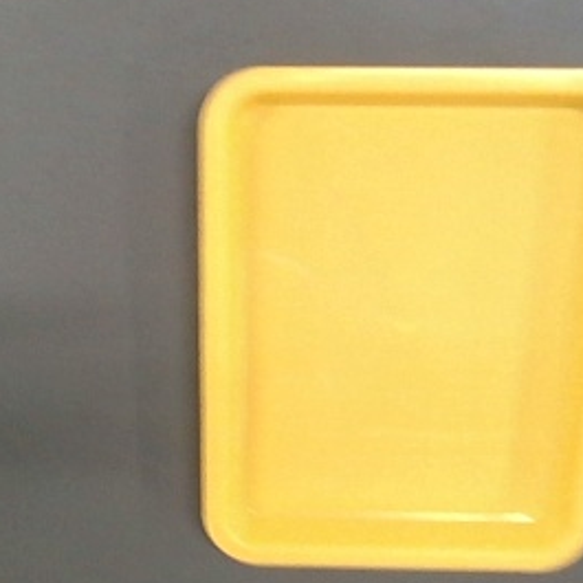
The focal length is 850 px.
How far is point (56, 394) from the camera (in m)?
0.599
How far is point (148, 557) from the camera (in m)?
0.633
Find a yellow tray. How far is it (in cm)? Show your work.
Location: (423, 322)
Opposite edges: (423, 567), (427, 68)
Apparent span = sqrt((427 - 423)^2 + (567 - 68)^2) = 499 px
True span: about 33.5 cm
Distance = focal length * true span / apparent span = 850 * 33.5 / 499 = 57.1 cm
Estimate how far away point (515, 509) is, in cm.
60.2
